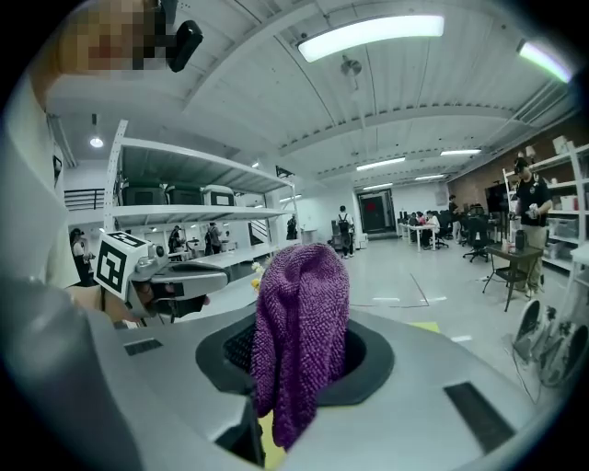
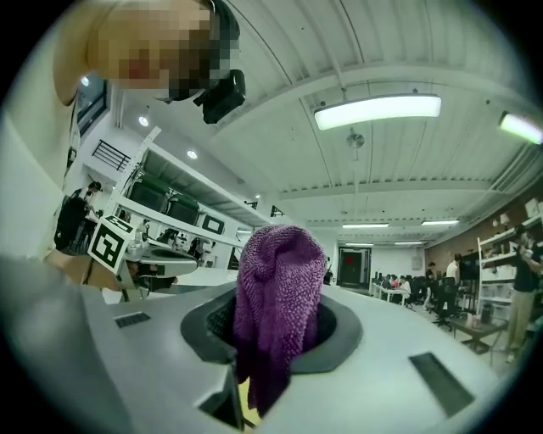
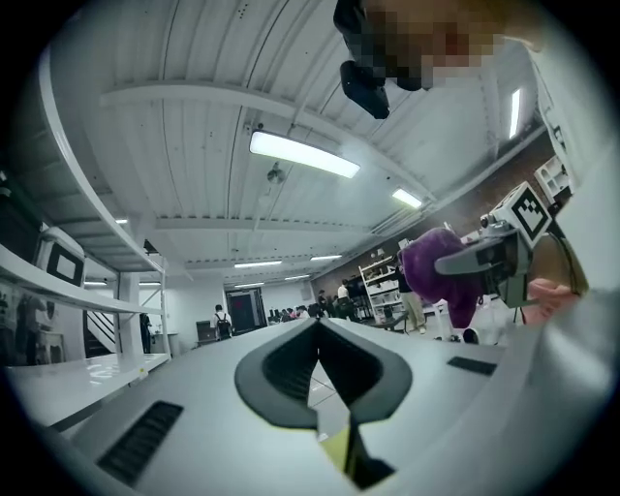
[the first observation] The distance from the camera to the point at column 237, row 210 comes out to 3.8 feet.
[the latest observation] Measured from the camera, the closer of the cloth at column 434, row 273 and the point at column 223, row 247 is the cloth at column 434, row 273.
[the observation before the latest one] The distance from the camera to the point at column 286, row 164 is 7.2 feet.
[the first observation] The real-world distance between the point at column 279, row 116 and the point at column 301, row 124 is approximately 1.4 feet.
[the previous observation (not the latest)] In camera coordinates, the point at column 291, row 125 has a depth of 4.8 feet.
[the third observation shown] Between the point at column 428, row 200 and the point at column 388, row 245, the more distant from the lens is the point at column 388, row 245.
